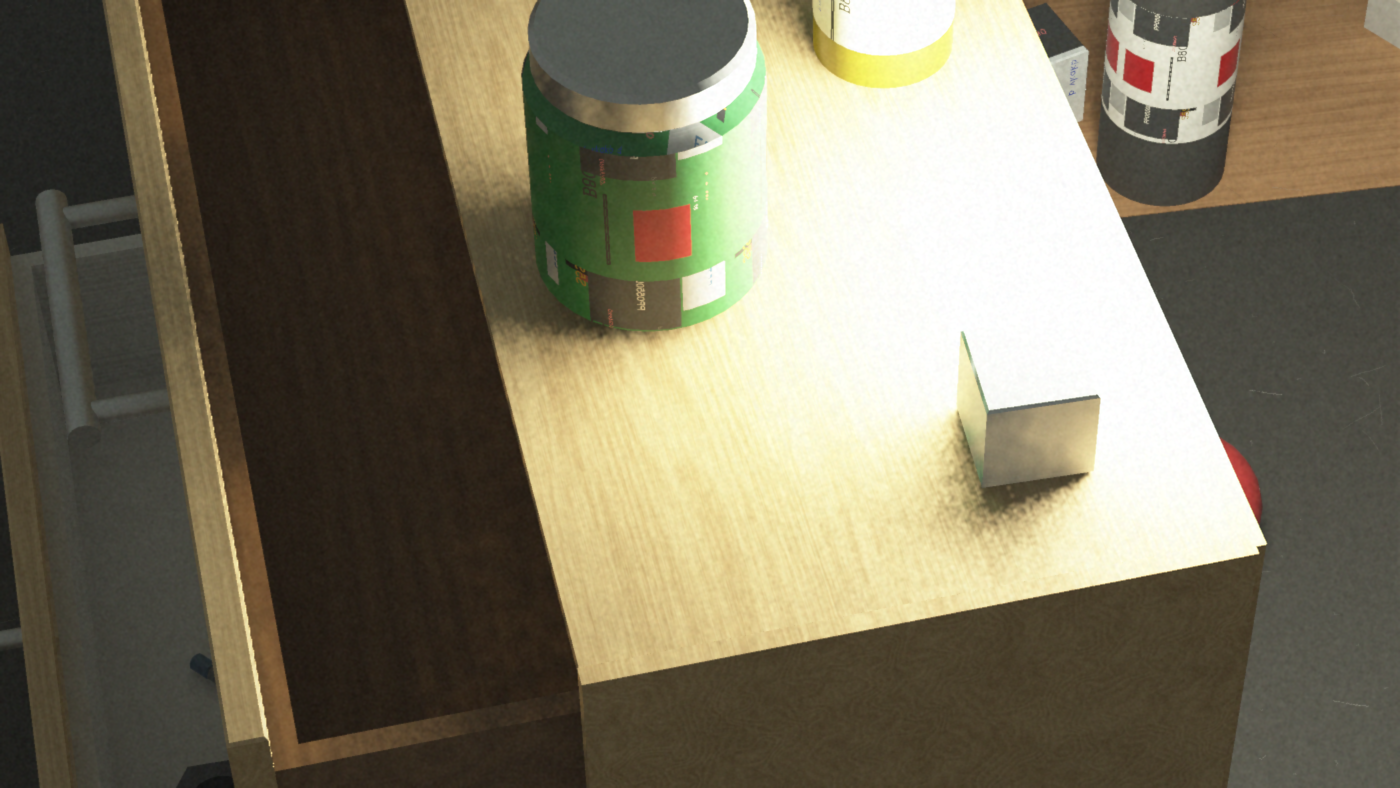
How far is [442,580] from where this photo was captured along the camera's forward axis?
111.6cm

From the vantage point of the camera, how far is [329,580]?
111.7cm

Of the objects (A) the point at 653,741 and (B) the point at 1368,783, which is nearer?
(A) the point at 653,741

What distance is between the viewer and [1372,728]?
1349 millimetres

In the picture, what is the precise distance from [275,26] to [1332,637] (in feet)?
1.627

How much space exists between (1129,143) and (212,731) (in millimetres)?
500

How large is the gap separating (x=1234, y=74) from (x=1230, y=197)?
6.7 centimetres

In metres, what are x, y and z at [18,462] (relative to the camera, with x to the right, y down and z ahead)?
(-0.267, 0.027, 1.317)

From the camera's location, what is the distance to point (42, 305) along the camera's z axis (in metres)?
1.434

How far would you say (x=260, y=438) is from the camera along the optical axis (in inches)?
45.69

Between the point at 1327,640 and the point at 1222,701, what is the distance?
14.33 inches

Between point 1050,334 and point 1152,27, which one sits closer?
point 1050,334

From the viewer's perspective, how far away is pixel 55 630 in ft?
4.163

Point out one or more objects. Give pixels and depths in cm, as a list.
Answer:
- jar (646,157): 98.2 cm

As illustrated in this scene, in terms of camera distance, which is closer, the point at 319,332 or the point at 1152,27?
the point at 319,332

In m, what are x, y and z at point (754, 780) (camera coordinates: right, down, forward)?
(0.016, 0.116, 1.004)

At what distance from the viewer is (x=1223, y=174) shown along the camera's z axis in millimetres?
1566

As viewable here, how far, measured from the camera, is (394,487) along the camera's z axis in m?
1.144
